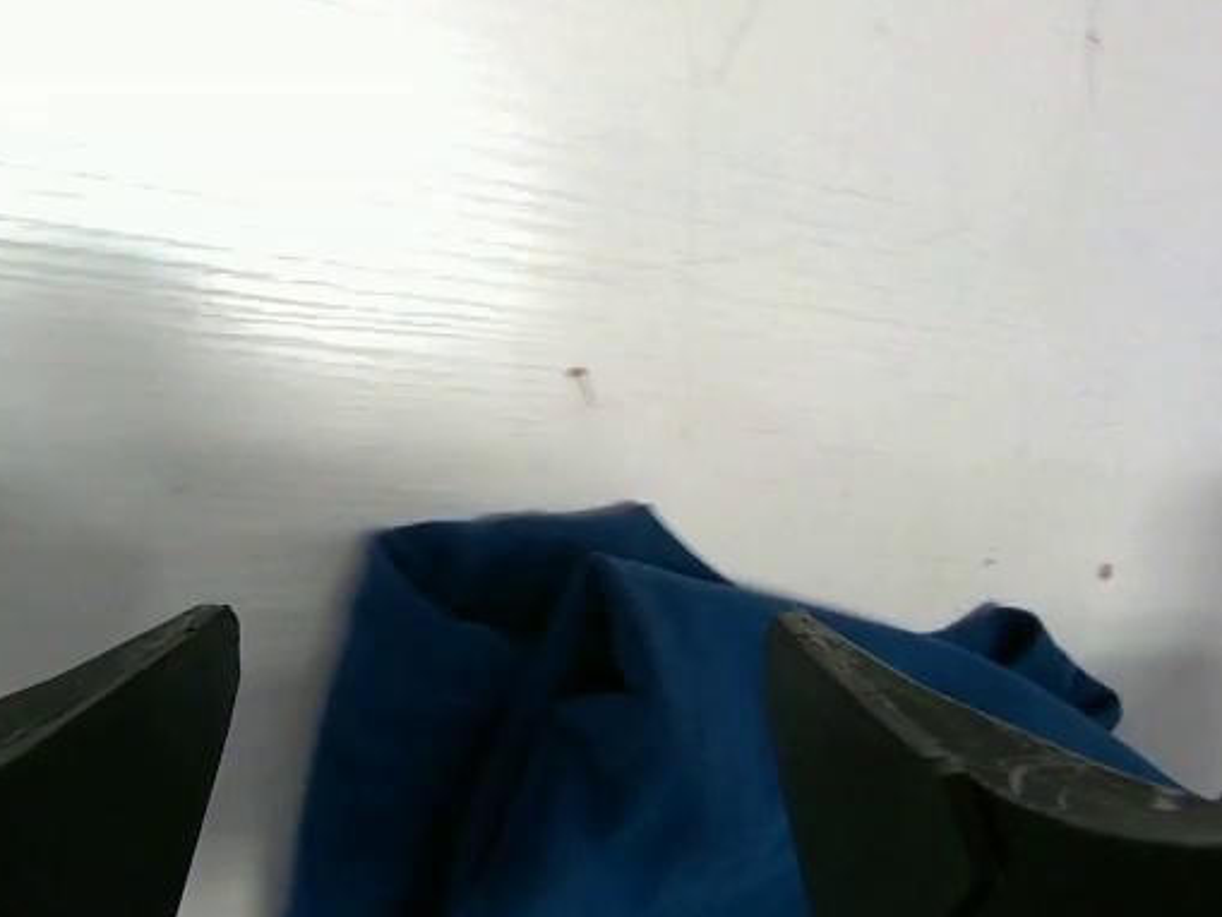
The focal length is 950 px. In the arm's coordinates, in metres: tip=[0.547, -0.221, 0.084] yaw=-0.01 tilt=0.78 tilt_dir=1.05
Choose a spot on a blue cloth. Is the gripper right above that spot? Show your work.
Blue cloth: at (550, 894)
Where the gripper would land: (383, 547)
Error right in the picture ≈ 0.030 m
Error up in the picture ≈ -0.080 m
Picture right, in the arm's axes = (cos(yaw), sin(yaw)) = (cos(-0.01), sin(-0.01)) = (1.000, -0.010)
Picture up, in the arm's axes = (-sin(yaw), cos(yaw)) = (0.010, 1.000)
Move = error right × picture right + error up × picture up = 0.030 × (1.000, -0.010) + (-0.080) × (0.010, 1.000) = (0.029, -0.080) m
New position = tip + move = (0.547, -0.221) + (0.029, -0.080) = (0.576, -0.301) m
Distance to move = √(0.029² + (-0.080)²) = 0.085 m
Lined up (within 0.02 m)? 0.085 ≥ 0.02, so no
